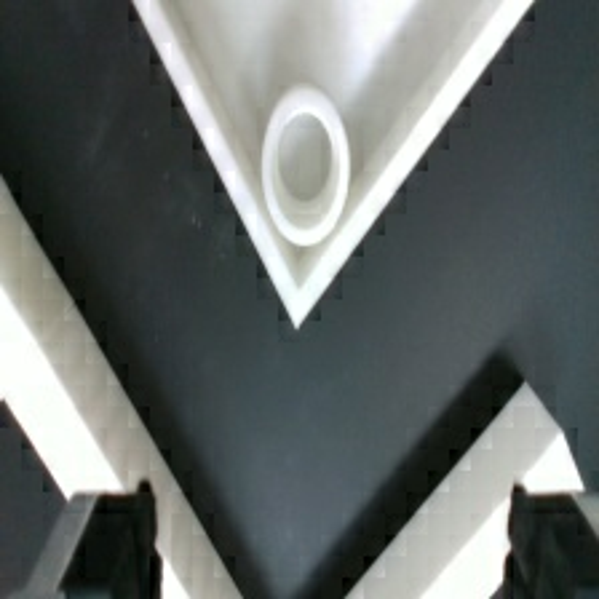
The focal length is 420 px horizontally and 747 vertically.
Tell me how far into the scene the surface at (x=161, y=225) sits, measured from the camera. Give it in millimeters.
It's 183 millimeters away.
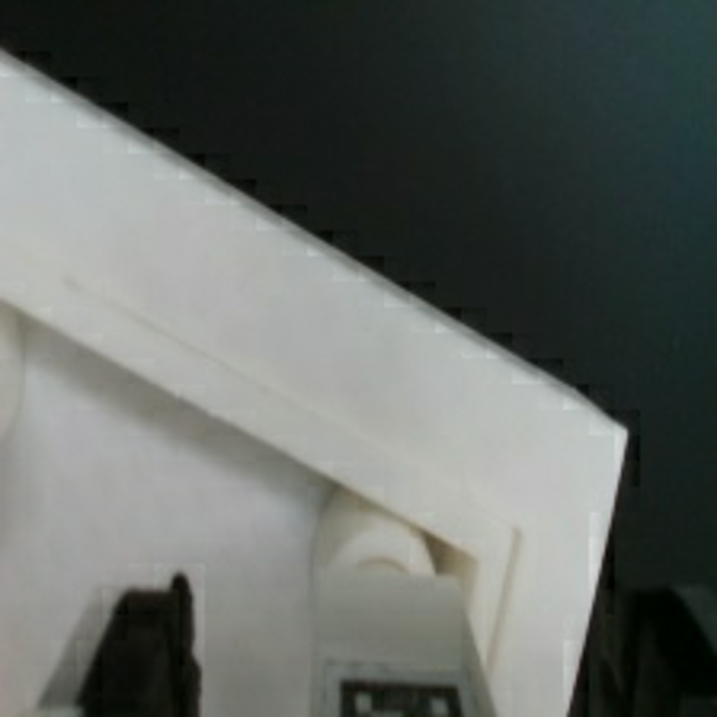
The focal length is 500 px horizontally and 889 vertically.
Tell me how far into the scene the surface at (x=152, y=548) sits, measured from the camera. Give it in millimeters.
It's 143 millimeters away.
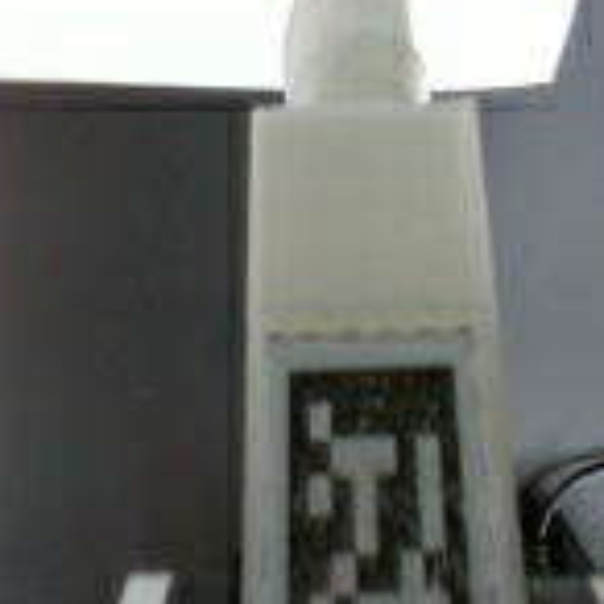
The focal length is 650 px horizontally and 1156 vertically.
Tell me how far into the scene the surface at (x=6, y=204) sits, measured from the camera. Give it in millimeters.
It's 242 millimeters away.
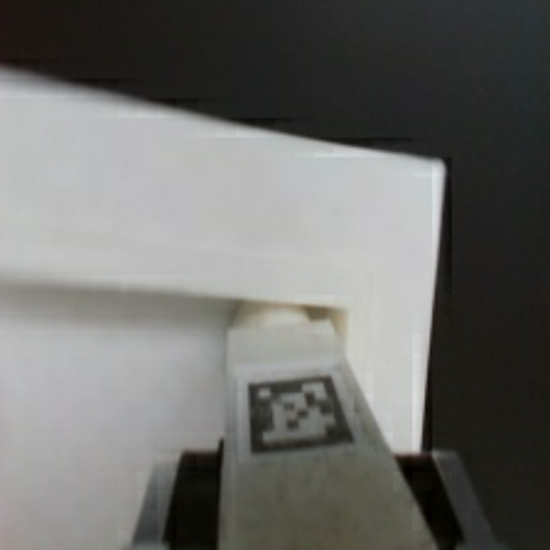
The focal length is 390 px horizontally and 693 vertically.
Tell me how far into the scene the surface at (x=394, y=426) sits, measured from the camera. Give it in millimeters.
It's 124 millimeters away.
